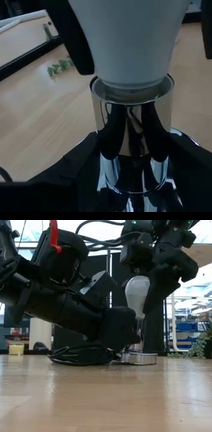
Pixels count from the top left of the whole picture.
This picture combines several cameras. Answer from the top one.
the silver socket at (x=131, y=135) fingertip range (centimeters)	3.0
